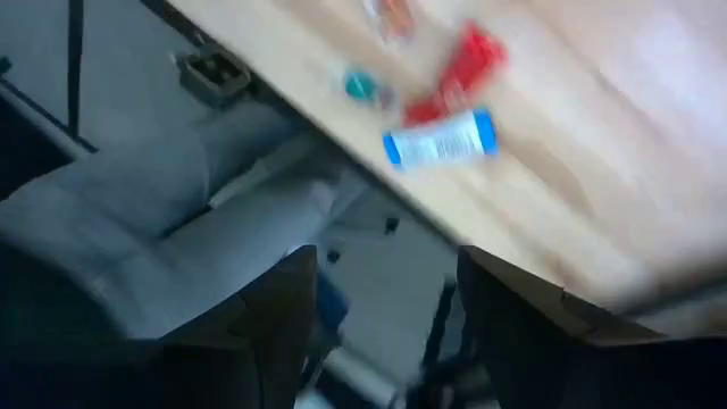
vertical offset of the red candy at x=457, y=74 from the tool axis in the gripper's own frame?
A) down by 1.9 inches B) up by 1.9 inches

B) up by 1.9 inches

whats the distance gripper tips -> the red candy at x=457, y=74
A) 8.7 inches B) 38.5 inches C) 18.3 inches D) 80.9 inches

A) 8.7 inches

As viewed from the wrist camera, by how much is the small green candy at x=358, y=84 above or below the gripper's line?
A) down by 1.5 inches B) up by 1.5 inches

B) up by 1.5 inches

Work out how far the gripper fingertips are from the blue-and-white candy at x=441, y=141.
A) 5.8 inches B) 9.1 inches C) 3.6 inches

B) 9.1 inches

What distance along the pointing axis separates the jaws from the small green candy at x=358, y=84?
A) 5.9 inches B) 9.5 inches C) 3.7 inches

B) 9.5 inches

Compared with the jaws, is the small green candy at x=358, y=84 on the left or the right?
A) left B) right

A) left

